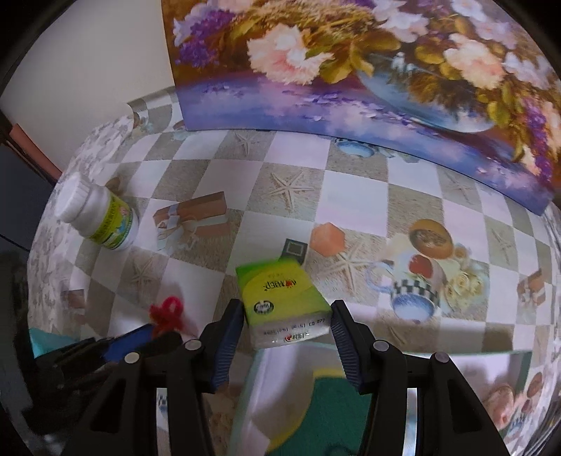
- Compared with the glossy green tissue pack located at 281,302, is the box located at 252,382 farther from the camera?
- yes
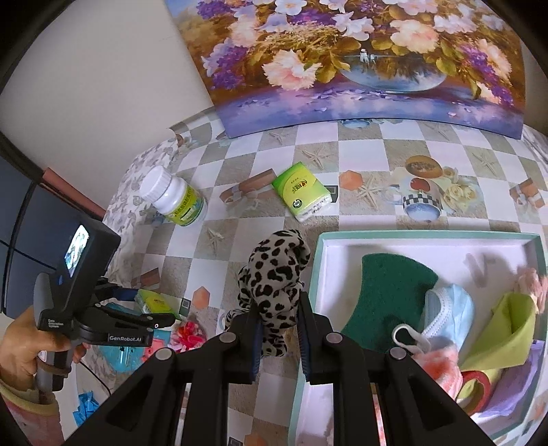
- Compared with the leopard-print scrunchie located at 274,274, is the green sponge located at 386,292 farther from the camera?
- yes
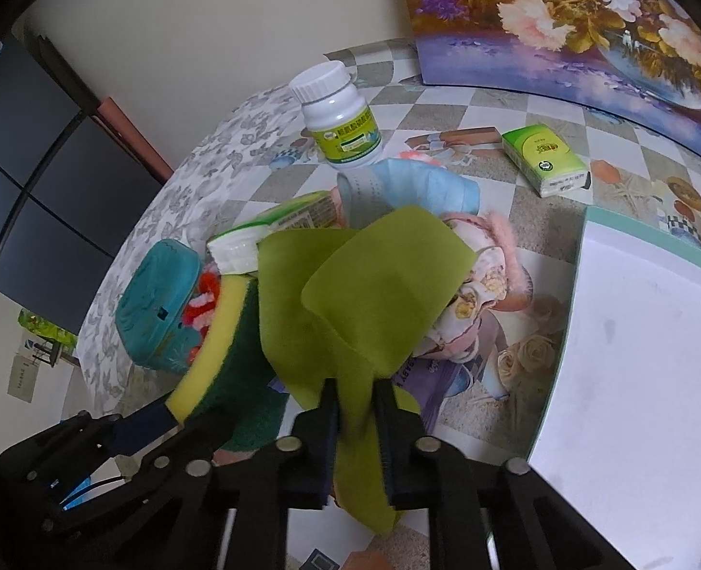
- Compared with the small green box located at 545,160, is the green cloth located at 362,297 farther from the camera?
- no
